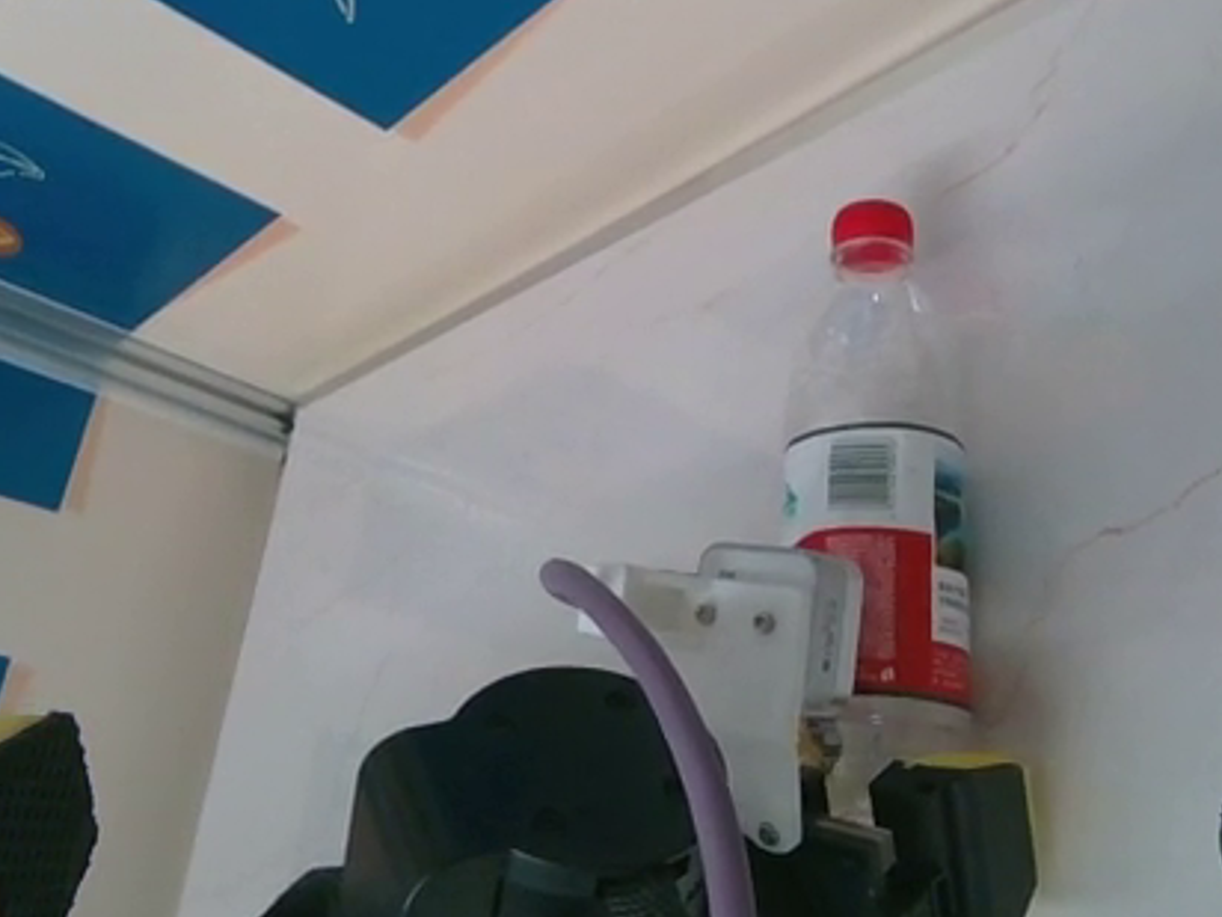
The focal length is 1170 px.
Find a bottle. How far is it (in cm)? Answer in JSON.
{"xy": [873, 455], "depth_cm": 40.3}
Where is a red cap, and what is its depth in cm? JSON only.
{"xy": [867, 218], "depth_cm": 46.6}
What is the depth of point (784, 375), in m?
0.522
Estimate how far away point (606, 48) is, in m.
0.574
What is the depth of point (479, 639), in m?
0.621
